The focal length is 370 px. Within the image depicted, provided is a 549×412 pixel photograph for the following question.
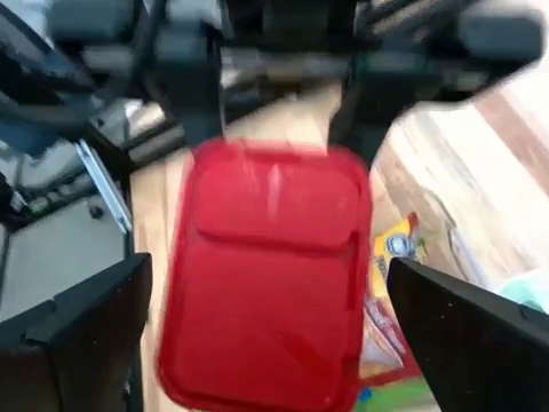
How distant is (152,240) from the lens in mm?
548

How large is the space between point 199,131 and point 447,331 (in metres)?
0.103

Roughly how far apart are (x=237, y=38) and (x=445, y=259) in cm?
34.3

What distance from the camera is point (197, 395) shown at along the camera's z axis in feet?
0.266

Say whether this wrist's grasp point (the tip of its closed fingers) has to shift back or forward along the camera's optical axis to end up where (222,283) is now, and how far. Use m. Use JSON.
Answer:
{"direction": "back", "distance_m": 0.024}

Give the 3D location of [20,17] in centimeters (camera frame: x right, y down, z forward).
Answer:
(-111.1, -82.4, 151.6)

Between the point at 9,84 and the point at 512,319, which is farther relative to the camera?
the point at 9,84

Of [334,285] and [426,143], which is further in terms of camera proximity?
[426,143]

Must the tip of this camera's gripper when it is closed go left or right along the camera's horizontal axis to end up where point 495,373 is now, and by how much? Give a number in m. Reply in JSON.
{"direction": "right", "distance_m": 0.041}

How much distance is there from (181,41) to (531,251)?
0.388 m

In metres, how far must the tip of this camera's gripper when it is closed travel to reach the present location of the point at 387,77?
0.081

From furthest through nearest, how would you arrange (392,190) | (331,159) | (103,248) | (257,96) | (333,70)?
(103,248) → (257,96) → (392,190) → (333,70) → (331,159)

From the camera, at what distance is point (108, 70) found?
0.154m

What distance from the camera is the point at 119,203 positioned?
57.3cm

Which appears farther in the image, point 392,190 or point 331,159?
point 392,190

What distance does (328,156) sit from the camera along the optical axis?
93mm

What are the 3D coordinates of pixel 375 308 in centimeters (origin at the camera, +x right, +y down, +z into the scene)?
(8.2, 8.4, 31.3)

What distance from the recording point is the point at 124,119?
703 mm

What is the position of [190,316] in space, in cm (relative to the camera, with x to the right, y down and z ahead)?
(-1.9, 2.5, 8.4)

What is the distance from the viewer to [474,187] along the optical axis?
42.7 cm

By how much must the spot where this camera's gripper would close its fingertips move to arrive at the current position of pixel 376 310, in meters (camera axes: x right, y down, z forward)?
(0.083, 0.067, 0.203)

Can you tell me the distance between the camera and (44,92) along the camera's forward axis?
46.5 centimetres

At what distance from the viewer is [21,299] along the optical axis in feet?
5.899

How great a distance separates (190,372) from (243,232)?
3.4 cm

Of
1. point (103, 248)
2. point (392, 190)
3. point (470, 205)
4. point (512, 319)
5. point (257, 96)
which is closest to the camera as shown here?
point (512, 319)

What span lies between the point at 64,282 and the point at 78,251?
163 mm

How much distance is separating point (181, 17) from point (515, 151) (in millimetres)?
419
